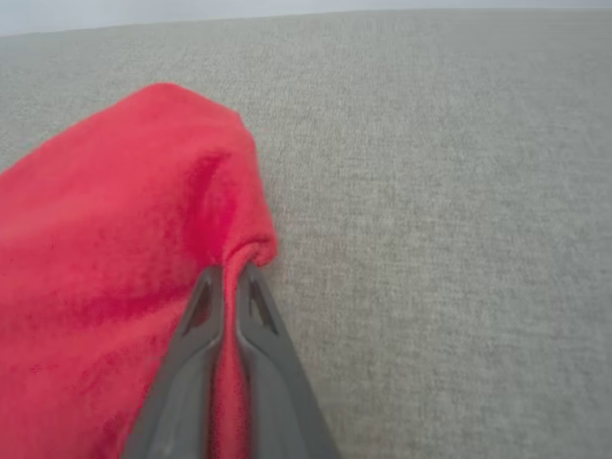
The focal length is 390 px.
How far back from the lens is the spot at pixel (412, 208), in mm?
It's roughly 147 mm from the lens.
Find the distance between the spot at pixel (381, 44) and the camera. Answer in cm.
It's 23.5 cm away.
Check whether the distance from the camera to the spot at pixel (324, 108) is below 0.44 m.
Yes.
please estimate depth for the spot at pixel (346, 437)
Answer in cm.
It's roughly 9.8 cm from the lens.
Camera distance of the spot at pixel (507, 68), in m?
0.211 m or so.
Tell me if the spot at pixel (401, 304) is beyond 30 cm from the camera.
No.
